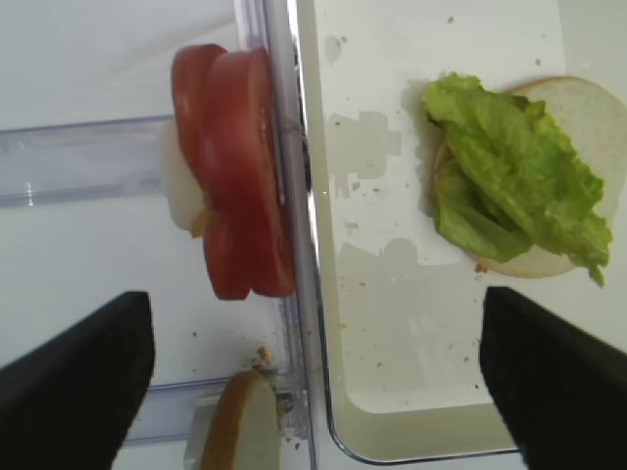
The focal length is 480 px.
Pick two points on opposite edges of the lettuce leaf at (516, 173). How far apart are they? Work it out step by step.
Actual size ≈ 6.7 cm
Edge pixels: (497, 259), (533, 102)
Size in the image = √((533 − 497)² + (259 − 102)²) = 161 px
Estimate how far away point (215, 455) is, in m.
0.178
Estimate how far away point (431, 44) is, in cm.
20.6
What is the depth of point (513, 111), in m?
0.192
